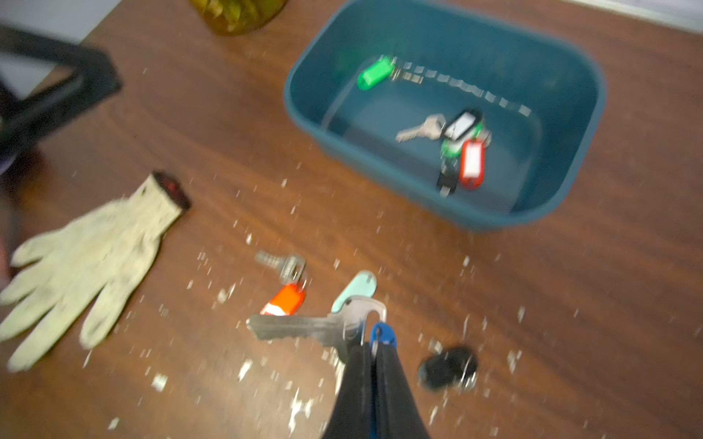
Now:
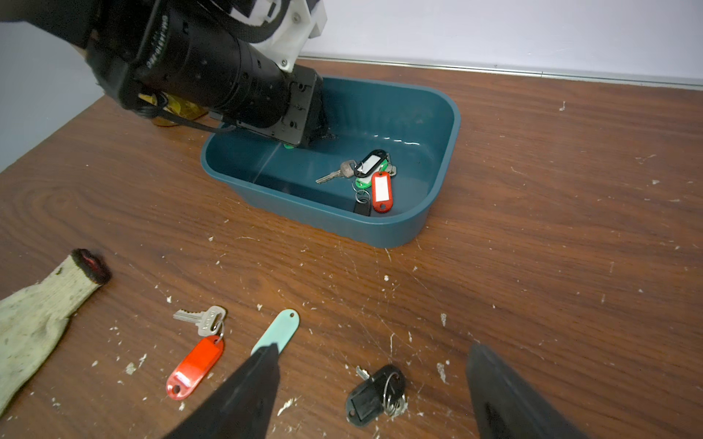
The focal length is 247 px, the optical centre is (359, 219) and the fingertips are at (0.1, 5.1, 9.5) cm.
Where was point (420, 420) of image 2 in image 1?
[486, 399]
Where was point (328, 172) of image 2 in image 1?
[409, 126]
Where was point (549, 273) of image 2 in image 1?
[644, 292]
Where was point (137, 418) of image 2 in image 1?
[234, 340]
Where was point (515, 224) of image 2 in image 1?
[619, 229]
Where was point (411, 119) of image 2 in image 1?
[525, 79]
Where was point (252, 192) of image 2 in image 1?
[332, 144]
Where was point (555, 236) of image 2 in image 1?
[663, 252]
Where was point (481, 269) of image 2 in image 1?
[569, 272]
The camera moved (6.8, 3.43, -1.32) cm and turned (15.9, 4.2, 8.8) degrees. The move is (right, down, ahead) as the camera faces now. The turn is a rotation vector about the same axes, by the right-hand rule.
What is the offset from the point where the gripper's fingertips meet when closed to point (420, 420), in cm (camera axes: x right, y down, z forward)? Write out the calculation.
Match in image 1: (486, 399)
Lens distortion: small
With the camera's turn undone = (486, 399) rotated by (-15.9, -4.2, -8.8) degrees = (533, 492)
Parallax in x = 533 - 420 = 113 px
Pixels from centre = 533 - 359 = 174 px
Depth = (focal length × move right - pixels from centre × move ahead) / parallax = (247 × 6.8 - 174 × (-1.32)) / 113 = (1679.6 - (-229.68)) / 113 = 1909.28 / 113 = 16.9 cm
Right of the camera ≈ 4.2 cm
Down from the camera ≈ 12.8 cm
Offset = (right, down, depth) - fingertips = (4.2, 12.8, 16.9) - (0.1, 5.1, 9.5) = (4.1, 7.7, 7.4) cm
Is that point where the fingertips would close? no
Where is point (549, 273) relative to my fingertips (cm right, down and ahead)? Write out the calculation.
Match in image 1: (644, 292)
Lens distortion: small
With the camera's turn undone = (644, 292) rotated by (-15.9, -4.2, -8.8) degrees = (643, 318)
Parallax in x = 643 - 549 = 94 px
Pixels from centre = 643 - 359 = 284 px
Depth = (focal length × move right - pixels from centre × move ahead) / parallax = (247 × 6.8 - 284 × (-1.32)) / 94 = (1679.6 - (-374.88)) / 94 = 2054.48 / 94 = 21.9 cm
Right of the camera ≈ 16.8 cm
Down from the camera ≈ 4.5 cm
Offset = (right, down, depth) - fingertips = (16.8, 4.5, 21.9) - (0.1, 5.1, 9.5) = (16.7, -0.6, 12.4) cm
Is that point where the fingertips would close? no
